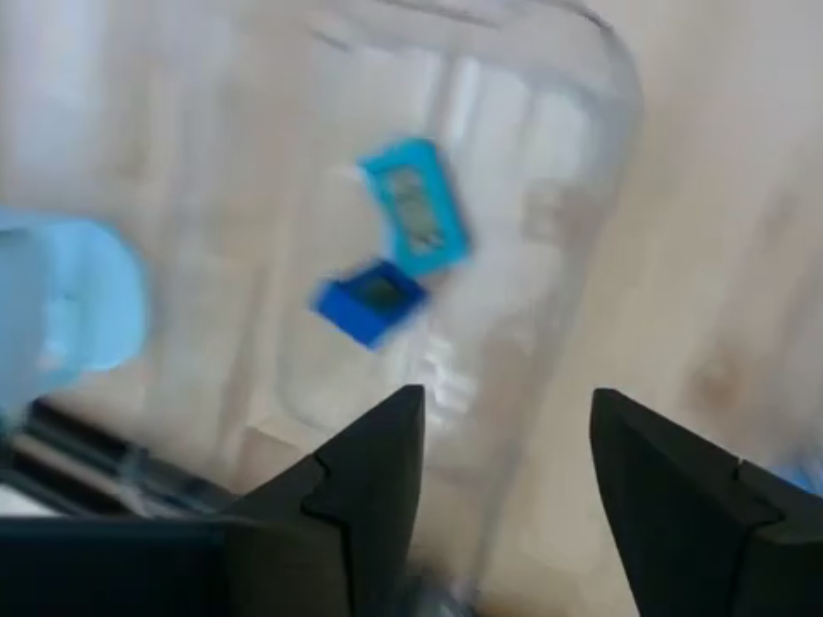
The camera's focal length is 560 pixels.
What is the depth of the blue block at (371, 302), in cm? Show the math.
Real size ~ 3.3 cm
Edges: (348, 278), (396, 327)
Size in pixels = sqrt((396 - 348)**2 + (327 - 278)**2) = 69 px
Distance from the camera = focal length * real size / size in pixels = 560 * 3.3 / 69 = 26.8 cm
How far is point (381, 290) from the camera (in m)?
0.275
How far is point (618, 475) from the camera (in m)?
0.091
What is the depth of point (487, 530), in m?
0.334
